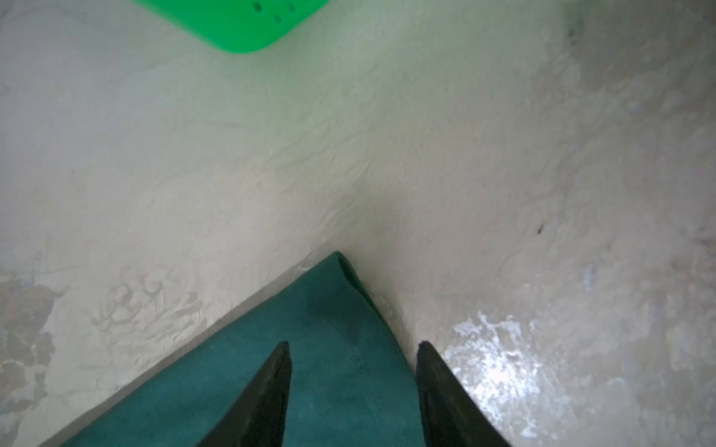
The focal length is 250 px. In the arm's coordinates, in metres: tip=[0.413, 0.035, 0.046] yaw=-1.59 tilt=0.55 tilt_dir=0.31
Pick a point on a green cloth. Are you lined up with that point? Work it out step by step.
Green cloth: at (310, 328)
Where the gripper would land: (362, 336)
Offset right in the image ≈ -0.025 m
Offset up in the image ≈ 0.002 m
Image right, in the arm's axes = (cos(yaw), sin(yaw)) = (cos(-1.59), sin(-1.59)) = (-0.019, -1.000)
Image up, in the arm's axes = (-sin(yaw), cos(yaw)) = (1.000, -0.019)
Move = offset right · image right + offset up · image up = -0.025 · (-0.019, -1.000) + 0.002 · (1.000, -0.019) = (0.002, 0.025) m
Target = tip + move = (0.413, 0.035) + (0.002, 0.025) = (0.415, 0.060) m
Length of the move = √(0.002² + 0.025²) = 0.025 m
Lined up (within 0.02 m)? 0.025 ≥ 0.02, so no
